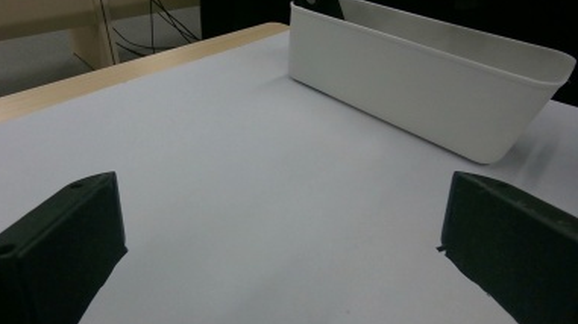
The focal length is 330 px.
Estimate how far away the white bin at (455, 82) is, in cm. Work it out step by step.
Physical size ≈ 25.8 cm
Edge pixels: (290, 48), (538, 111)
Size in the image = √((538 − 290)² + (111 − 48)²) = 256 px
Distance from the camera = focal length × physical size / size in the image = 330 × 25.8 / 256 = 33.3 cm
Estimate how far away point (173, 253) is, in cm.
22.7
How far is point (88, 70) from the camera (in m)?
1.838
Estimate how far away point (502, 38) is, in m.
0.348
